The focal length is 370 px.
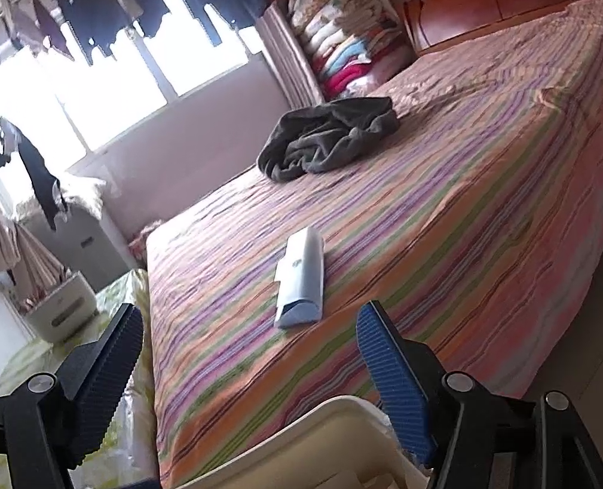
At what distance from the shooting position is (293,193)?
2.760 ft

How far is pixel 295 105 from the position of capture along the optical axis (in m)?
2.859

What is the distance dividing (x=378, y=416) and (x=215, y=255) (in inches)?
22.50

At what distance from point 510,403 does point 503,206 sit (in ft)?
1.405

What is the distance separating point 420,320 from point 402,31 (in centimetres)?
250.6

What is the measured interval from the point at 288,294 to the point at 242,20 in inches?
99.80

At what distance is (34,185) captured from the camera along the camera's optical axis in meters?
1.625

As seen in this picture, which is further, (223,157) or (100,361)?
(223,157)

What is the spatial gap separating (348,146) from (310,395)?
1.941 feet

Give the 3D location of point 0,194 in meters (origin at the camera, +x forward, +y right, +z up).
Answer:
(1.662, -1.805, 0.277)

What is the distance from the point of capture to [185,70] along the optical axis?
260.3 centimetres

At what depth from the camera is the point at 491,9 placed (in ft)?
4.790

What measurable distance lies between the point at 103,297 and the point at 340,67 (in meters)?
2.243

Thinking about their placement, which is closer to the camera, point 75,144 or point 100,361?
point 100,361

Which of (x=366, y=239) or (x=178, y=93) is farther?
(x=178, y=93)

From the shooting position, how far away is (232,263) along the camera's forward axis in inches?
25.20

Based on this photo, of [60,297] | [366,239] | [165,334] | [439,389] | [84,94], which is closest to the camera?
[439,389]

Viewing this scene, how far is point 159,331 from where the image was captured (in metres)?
0.587

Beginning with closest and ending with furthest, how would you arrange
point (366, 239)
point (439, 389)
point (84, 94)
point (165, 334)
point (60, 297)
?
point (439, 389) → point (366, 239) → point (165, 334) → point (60, 297) → point (84, 94)

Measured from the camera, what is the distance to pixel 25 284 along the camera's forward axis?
1539mm

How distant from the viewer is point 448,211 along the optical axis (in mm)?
427

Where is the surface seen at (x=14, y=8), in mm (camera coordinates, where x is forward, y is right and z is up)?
(1338, -1674, 1410)

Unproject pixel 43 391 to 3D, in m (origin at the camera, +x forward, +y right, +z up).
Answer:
(0.062, -0.056, -0.035)
